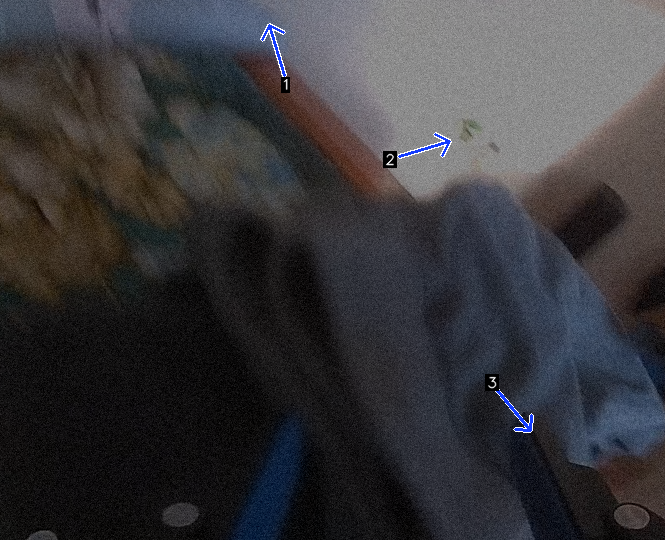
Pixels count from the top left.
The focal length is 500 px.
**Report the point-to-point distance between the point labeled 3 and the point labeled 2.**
73.5 inches

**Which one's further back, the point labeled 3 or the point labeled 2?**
the point labeled 2

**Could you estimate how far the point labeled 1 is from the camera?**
32.4 inches

